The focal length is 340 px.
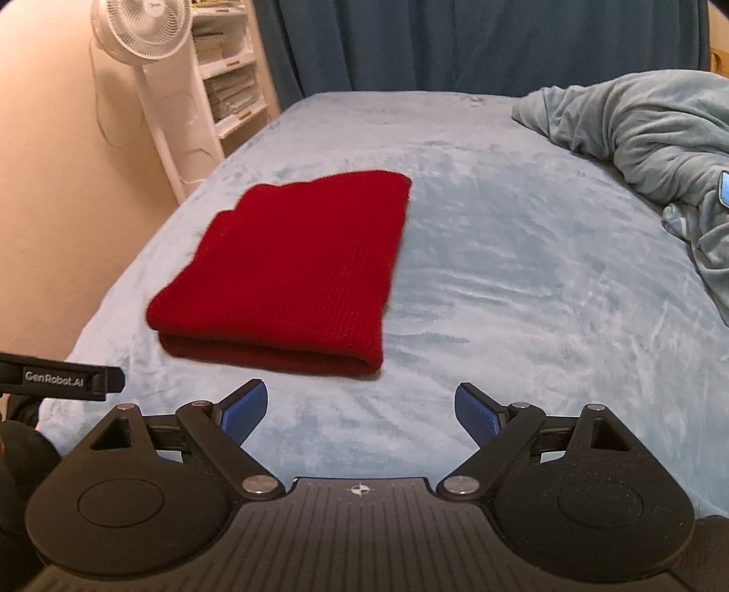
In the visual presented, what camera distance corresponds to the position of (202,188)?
27.19 inches

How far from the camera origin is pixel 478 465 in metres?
0.06

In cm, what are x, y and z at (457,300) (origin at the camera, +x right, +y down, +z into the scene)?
(11.1, -0.5, 38.7)

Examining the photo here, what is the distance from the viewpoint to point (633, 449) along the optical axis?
59 mm

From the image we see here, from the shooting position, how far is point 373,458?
0.27m

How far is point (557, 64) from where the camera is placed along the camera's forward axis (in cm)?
94.5

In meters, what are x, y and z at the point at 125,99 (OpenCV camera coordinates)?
(-0.798, -0.694, 0.782)

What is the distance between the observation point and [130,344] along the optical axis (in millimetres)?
368

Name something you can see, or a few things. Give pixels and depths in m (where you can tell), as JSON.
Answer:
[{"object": "crumpled grey-blue blanket", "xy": [638, 132]}, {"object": "white fan", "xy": [151, 59], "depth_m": 0.573}]

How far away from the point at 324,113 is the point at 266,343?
1.01 metres

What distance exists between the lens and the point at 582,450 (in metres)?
0.06

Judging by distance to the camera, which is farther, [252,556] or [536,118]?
[536,118]

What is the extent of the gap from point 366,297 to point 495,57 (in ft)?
4.31

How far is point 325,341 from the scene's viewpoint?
0.30 meters

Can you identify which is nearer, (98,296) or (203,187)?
(203,187)

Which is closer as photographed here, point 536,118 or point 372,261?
point 372,261

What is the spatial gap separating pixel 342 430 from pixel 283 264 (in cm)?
17.8

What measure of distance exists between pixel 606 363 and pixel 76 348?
27.66 inches
